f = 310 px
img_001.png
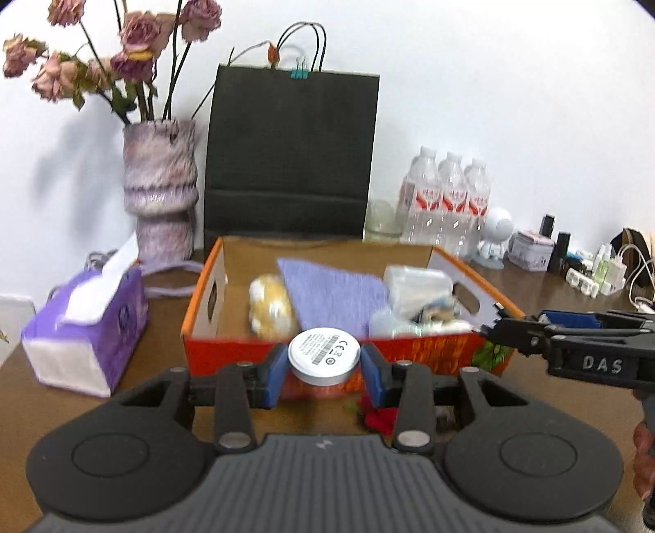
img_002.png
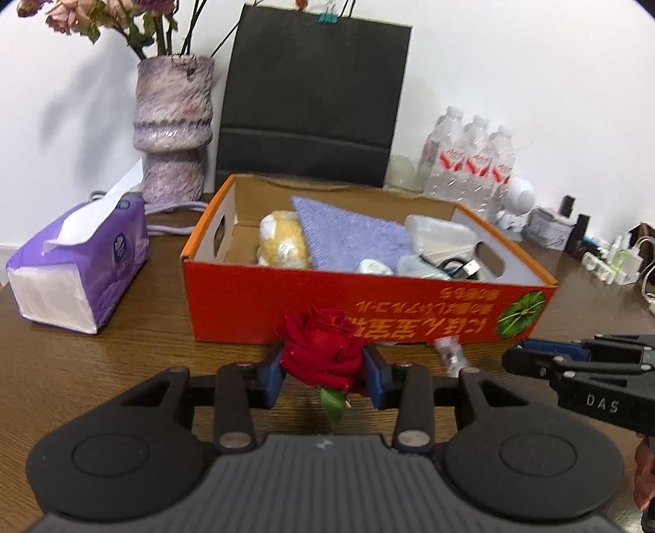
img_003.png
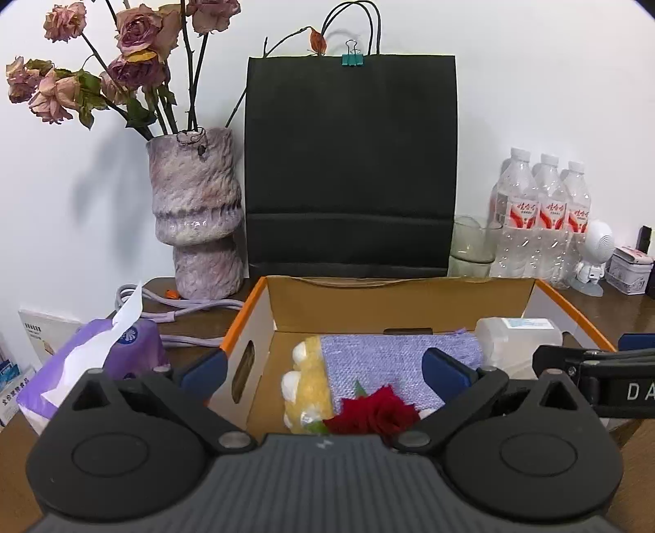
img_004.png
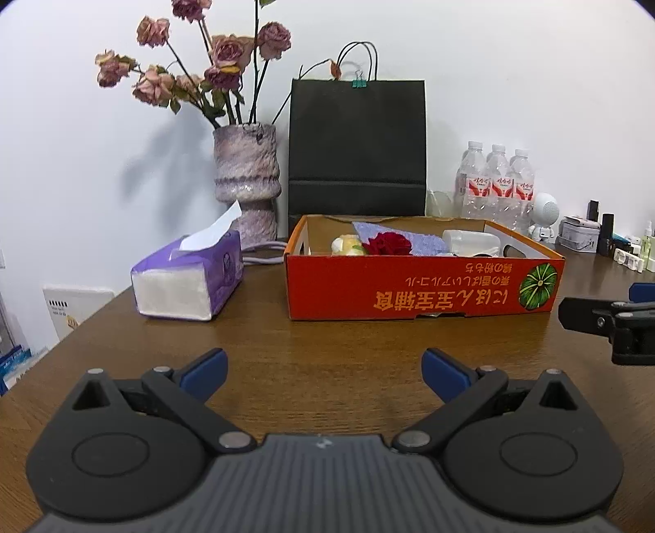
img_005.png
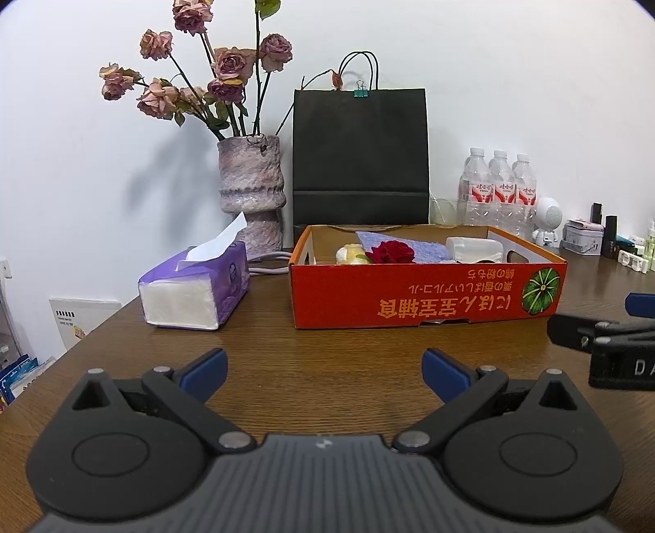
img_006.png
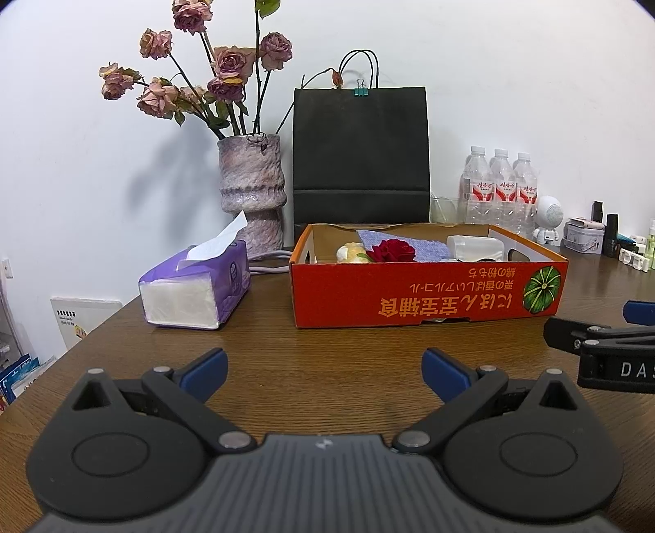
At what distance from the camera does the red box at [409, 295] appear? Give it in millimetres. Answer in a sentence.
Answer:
Relative to the camera, the red box at [409, 295] sits at a depth of 296 mm.
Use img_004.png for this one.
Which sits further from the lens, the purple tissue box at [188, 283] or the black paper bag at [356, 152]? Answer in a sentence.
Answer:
Of the black paper bag at [356, 152] and the purple tissue box at [188, 283], the camera is farther from the black paper bag.
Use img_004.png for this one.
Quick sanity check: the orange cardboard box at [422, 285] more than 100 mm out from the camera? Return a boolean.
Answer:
True
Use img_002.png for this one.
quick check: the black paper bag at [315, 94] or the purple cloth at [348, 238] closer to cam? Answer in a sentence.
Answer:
Depth-wise, of the black paper bag at [315, 94] and the purple cloth at [348, 238], the nearer is the purple cloth.
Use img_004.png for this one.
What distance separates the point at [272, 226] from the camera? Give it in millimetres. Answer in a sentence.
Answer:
The scene depth at the point at [272, 226] is 594 mm.
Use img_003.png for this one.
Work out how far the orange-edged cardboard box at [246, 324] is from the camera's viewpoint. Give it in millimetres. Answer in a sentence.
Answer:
Relative to the camera, the orange-edged cardboard box at [246, 324] sits at a depth of 254 mm.
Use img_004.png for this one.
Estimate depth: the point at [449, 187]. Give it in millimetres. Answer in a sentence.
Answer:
Measured from the camera, the point at [449, 187] is 627 mm away.
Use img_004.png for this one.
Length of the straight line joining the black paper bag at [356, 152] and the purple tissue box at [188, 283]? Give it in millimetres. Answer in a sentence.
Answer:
The 3D distance between the black paper bag at [356, 152] and the purple tissue box at [188, 283] comes to 374 mm.
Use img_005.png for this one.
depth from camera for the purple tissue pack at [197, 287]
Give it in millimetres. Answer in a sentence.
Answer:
The camera sees the purple tissue pack at [197, 287] at a depth of 297 mm.
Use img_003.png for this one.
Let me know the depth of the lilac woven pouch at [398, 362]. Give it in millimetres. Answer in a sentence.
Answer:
The distance between the lens and the lilac woven pouch at [398, 362] is 199 mm.
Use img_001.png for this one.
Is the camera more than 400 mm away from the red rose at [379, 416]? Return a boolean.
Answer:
False
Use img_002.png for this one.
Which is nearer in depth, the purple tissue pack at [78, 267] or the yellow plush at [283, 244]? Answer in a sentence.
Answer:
Out of the purple tissue pack at [78, 267] and the yellow plush at [283, 244], closest to the camera is the purple tissue pack.
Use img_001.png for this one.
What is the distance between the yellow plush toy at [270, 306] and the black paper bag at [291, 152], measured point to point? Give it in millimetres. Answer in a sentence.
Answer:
The estimated distance from the black paper bag at [291, 152] to the yellow plush toy at [270, 306] is 262 mm.
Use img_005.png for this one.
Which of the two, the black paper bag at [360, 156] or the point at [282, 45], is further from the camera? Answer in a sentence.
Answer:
Of the black paper bag at [360, 156] and the point at [282, 45], the one sitting further away is the black paper bag at [360, 156].
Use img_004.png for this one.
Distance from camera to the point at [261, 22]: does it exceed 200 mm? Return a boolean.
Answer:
True
